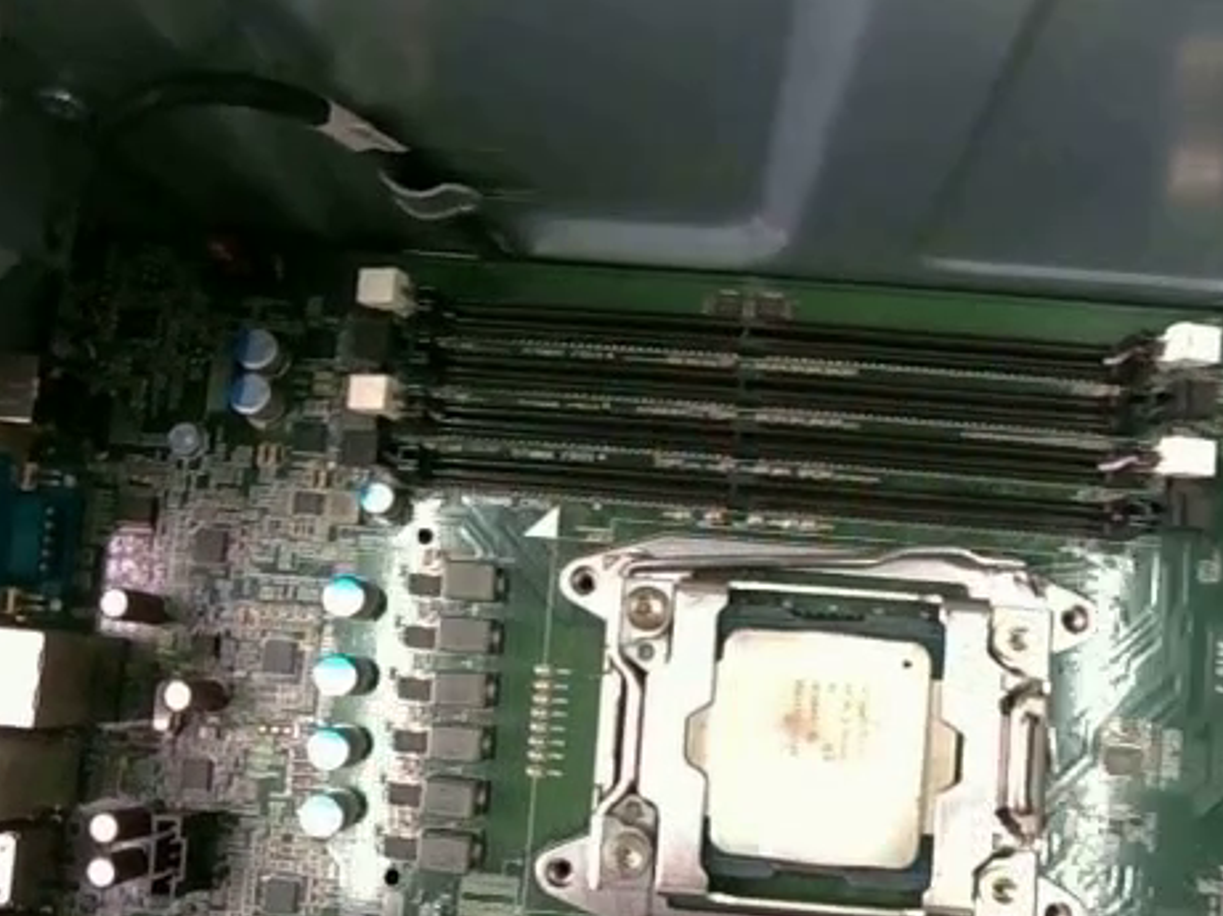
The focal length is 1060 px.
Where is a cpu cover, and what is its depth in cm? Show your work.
Pixel: (661, 710)
Endpoints: (601, 735), (1046, 756)
Size in pixels = √((1046 − 601)² + (756 − 735)²) = 445 px
Real size ≈ 8.3 cm
Distance = focal length × real size / size in pixels = 1060 × 8.3 / 445 = 19.8 cm
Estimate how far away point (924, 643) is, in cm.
19.6
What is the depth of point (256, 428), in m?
0.210
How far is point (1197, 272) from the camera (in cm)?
19.3
